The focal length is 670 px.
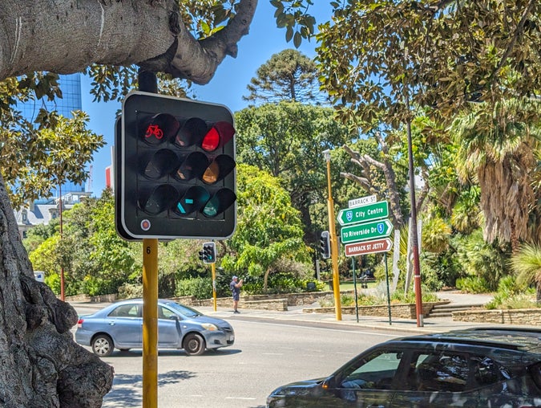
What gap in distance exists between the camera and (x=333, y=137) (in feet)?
189

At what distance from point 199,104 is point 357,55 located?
21.8 feet

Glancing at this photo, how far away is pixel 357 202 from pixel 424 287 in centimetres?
1119

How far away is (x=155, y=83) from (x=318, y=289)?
38.0 meters

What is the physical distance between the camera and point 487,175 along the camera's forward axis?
26.2 meters

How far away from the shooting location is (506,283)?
91.7ft

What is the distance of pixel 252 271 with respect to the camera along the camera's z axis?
125 feet

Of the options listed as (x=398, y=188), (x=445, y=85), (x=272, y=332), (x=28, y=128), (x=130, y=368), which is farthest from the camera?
(x=398, y=188)

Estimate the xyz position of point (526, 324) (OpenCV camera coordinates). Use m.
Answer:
(8.43, 3.94, 22.08)

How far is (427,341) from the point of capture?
636 cm

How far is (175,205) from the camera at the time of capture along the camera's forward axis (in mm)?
4582

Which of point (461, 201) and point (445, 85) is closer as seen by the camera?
point (445, 85)

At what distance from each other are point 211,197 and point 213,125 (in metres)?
0.53

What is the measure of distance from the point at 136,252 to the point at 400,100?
37731 mm

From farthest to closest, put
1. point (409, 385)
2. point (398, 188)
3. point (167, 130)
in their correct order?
1. point (398, 188)
2. point (409, 385)
3. point (167, 130)

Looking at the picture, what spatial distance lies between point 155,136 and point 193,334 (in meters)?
13.0

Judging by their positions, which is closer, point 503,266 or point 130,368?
point 130,368

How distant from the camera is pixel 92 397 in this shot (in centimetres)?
384

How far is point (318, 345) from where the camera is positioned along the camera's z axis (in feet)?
60.1

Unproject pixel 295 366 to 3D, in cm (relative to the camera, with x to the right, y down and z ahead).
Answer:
(53, 347, 1434)

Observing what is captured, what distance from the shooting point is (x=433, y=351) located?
6.20 metres

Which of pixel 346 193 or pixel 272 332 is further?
pixel 346 193

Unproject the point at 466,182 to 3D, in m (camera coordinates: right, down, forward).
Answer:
(9.80, -1.06, 33.50)
